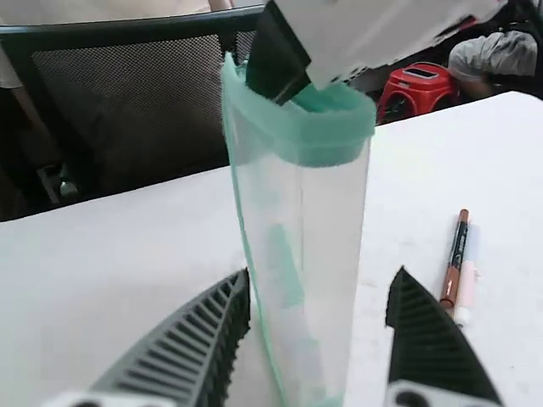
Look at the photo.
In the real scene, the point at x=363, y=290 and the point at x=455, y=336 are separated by 8.1 inches, point to point.
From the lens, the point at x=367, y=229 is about 13.3 inches away.
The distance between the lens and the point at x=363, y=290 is 11.4 inches.
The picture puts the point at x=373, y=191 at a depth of 14.8 inches.
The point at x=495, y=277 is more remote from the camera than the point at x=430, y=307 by 7.6 inches.
